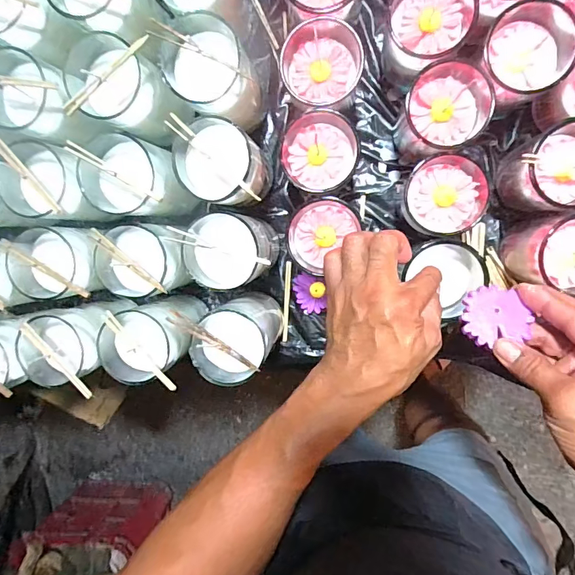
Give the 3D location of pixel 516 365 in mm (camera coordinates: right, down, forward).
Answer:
(171, 58, 308)

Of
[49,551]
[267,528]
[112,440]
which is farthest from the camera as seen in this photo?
[112,440]

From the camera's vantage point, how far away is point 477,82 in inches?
14.10

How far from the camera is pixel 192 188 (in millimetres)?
347

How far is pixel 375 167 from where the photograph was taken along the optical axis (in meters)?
0.447

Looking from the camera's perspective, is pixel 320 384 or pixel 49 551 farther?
pixel 49 551

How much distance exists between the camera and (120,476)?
4.296 ft

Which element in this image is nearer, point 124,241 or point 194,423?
point 124,241

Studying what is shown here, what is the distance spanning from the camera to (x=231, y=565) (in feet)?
0.994

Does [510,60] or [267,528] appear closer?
[267,528]

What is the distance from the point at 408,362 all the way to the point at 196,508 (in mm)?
195

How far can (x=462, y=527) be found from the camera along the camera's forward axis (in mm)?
412

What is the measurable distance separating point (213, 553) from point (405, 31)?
447mm

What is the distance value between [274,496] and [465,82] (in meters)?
0.378

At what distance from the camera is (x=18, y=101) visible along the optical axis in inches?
15.67

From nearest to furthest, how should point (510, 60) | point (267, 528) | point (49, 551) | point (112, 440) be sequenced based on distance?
point (267, 528) < point (510, 60) < point (49, 551) < point (112, 440)

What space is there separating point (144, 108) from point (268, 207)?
15.5 centimetres

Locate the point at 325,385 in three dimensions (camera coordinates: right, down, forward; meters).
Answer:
(0.030, 0.077, 0.324)

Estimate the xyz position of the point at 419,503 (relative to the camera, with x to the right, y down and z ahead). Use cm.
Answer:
(13.4, 22.0, 42.1)

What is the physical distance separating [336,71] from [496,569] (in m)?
0.418

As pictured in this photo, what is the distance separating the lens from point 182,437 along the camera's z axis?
4.326ft

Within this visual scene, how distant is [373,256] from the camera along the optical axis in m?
0.323

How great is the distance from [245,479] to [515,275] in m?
0.330
